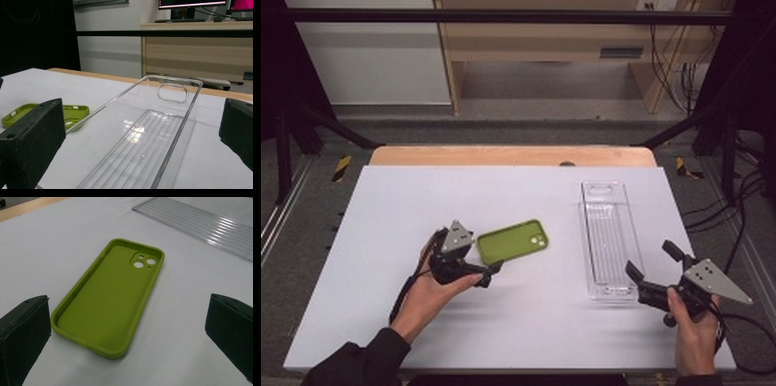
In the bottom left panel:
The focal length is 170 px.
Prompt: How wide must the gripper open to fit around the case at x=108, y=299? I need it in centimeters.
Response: About 7.7 centimeters, judging by the image.

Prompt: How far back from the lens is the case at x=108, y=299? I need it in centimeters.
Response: Approximately 18.5 centimeters.

